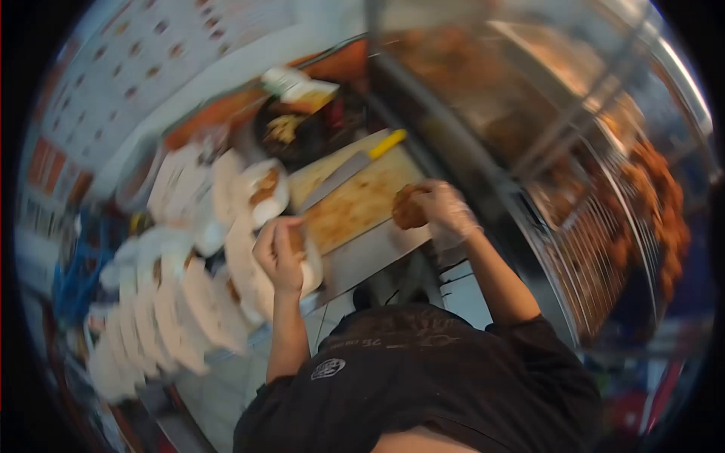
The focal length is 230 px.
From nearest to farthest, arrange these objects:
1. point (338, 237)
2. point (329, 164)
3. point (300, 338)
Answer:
point (300, 338)
point (338, 237)
point (329, 164)

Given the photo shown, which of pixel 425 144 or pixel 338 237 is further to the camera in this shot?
pixel 425 144

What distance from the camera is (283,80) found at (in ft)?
1.862

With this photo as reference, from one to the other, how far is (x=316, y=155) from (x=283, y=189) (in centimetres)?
13.2

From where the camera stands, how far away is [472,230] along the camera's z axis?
1.108ft

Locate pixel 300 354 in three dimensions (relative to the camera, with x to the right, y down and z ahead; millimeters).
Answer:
(-111, 200, 314)

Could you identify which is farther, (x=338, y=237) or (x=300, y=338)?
(x=338, y=237)

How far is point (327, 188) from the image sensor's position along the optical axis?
23.70 inches

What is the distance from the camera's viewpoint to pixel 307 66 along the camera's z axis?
615 mm

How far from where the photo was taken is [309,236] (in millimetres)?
558

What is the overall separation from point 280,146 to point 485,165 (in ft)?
1.817

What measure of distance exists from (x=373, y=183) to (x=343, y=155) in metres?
0.124

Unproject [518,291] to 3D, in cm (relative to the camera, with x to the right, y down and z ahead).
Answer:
(22.6, 9.8, 29.3)

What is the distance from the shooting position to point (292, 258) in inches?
11.39

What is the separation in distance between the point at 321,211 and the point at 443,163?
14.05 inches

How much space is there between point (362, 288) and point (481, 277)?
108.4 cm

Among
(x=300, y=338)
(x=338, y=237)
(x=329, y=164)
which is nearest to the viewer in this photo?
(x=300, y=338)

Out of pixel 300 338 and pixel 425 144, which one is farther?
pixel 425 144

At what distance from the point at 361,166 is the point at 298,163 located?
0.579 ft

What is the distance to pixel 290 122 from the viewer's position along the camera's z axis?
618mm

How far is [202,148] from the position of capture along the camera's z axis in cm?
52.9

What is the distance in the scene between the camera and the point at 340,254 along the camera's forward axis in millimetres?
556

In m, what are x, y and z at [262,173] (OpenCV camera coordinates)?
(-0.312, -0.155, 0.609)
